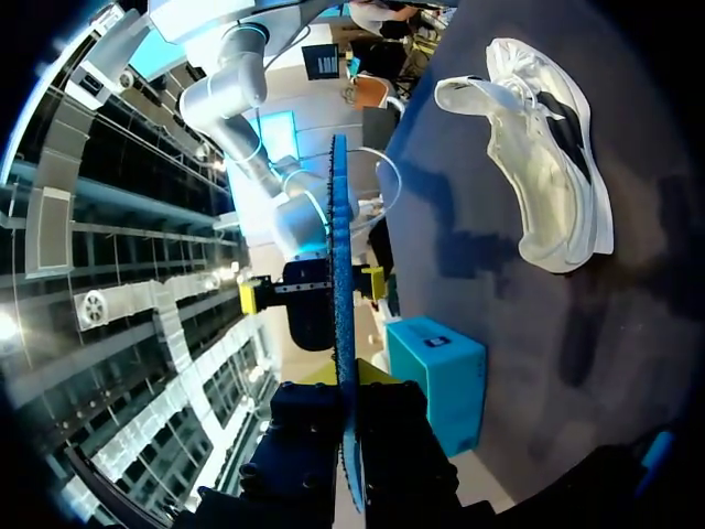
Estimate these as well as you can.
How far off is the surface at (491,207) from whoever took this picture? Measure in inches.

around 13.3 in

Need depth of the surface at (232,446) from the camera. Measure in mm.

around 3941 mm

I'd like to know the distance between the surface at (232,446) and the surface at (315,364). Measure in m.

around 4.263 m

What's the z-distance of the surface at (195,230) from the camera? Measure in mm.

around 5021 mm

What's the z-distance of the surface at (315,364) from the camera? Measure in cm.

around 262.7 cm

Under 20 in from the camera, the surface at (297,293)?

yes

